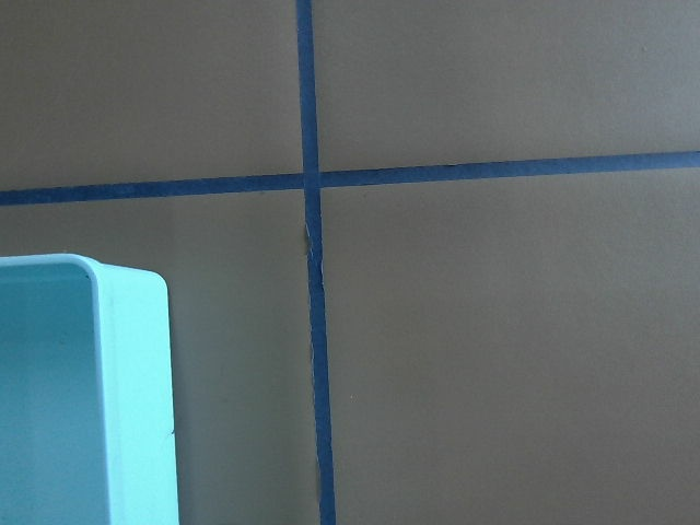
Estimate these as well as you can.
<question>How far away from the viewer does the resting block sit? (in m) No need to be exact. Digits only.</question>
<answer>no resting block in view</answer>
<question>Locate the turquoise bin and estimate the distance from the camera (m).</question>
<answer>x=136, y=393, 0.25 meters</answer>
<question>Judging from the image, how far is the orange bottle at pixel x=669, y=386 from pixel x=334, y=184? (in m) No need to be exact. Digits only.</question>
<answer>not in the image</answer>
